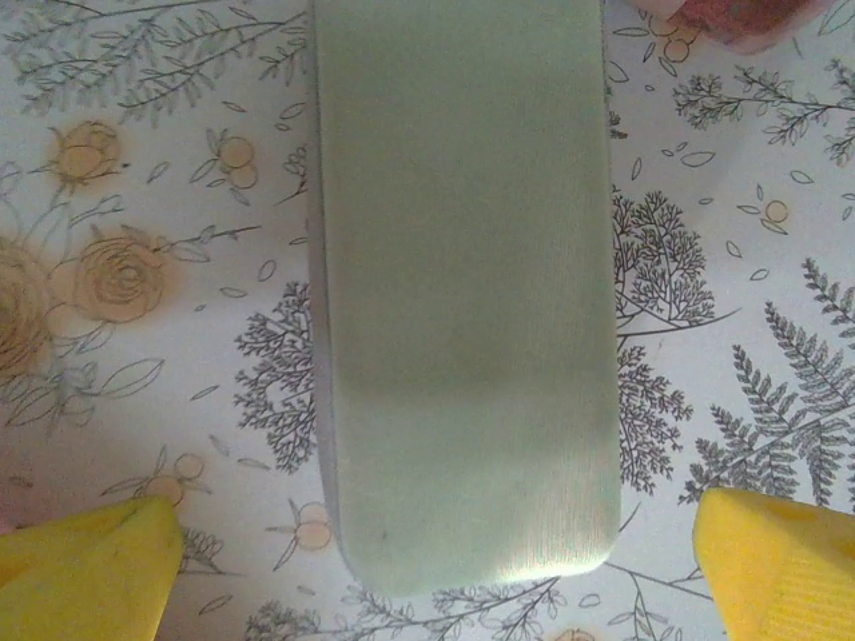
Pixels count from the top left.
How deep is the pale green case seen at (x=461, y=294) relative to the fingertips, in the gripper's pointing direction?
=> 39mm
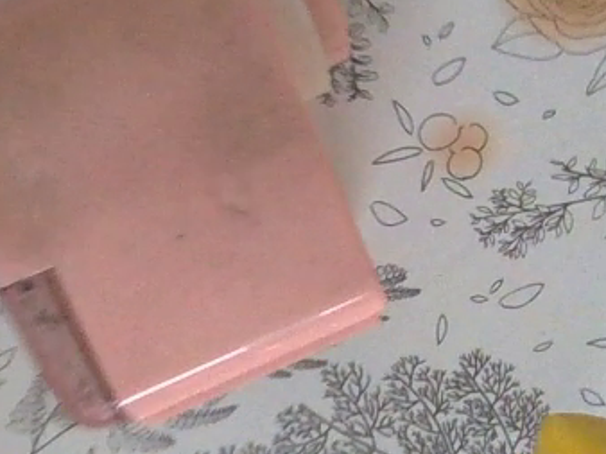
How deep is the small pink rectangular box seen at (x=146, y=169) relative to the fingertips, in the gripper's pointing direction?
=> 39mm
